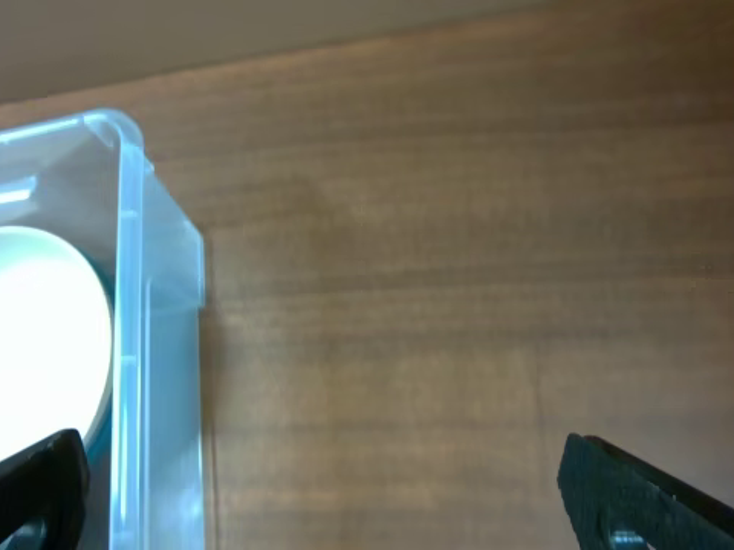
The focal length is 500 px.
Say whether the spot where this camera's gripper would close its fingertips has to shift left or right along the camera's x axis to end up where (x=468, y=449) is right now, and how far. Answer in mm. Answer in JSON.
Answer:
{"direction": "right", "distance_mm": 73}

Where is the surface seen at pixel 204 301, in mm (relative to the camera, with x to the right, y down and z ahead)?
(-128, 21, 383)

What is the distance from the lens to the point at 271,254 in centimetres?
38.9

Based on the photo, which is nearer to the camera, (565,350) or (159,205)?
(159,205)

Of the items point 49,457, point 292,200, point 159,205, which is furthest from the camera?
point 292,200

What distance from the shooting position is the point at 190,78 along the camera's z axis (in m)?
0.46

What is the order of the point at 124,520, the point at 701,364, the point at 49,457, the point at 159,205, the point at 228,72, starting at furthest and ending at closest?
the point at 228,72
the point at 701,364
the point at 159,205
the point at 124,520
the point at 49,457

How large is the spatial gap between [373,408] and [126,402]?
0.17 meters

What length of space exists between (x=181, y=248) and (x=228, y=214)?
0.07 m

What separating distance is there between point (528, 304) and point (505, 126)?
5.81 inches

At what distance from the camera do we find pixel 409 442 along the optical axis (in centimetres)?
33.7

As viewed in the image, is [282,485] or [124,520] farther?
[282,485]

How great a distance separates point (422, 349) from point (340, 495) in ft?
0.37

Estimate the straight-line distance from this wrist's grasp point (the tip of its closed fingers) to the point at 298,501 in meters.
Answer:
0.27

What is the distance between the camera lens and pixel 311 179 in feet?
1.33

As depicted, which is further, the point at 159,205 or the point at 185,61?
the point at 185,61

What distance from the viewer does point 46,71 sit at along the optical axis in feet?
1.44

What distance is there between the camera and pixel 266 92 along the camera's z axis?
1.439 feet

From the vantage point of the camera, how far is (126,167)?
0.882 feet

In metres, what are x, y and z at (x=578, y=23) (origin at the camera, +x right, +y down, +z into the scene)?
(0.178, -0.212, 0.426)

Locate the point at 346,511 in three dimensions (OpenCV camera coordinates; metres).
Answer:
(-0.014, 0.157, 0.328)

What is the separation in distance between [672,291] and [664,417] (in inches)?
3.38

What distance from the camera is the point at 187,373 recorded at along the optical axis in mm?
325

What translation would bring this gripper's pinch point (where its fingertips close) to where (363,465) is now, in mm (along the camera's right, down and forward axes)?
(3, 94, 241)

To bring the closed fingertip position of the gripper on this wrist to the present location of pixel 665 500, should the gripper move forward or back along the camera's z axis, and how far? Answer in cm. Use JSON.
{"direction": "back", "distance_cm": 2.4}

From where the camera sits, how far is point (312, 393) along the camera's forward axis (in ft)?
1.16

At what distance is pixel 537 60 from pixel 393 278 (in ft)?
0.73
